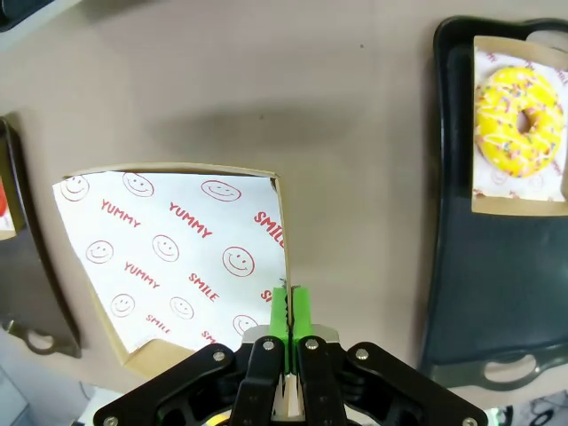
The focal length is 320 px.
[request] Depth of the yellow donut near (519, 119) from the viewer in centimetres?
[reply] 20.4 centimeters
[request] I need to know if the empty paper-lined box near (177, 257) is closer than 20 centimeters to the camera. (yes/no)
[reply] yes
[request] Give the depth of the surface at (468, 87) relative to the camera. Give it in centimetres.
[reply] 23.2 centimeters
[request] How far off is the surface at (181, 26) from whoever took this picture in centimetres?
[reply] 25.4 centimeters
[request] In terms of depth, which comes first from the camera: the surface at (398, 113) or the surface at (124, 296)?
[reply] the surface at (124, 296)
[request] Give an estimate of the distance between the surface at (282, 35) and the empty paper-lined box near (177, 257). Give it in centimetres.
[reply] 20.9 centimeters
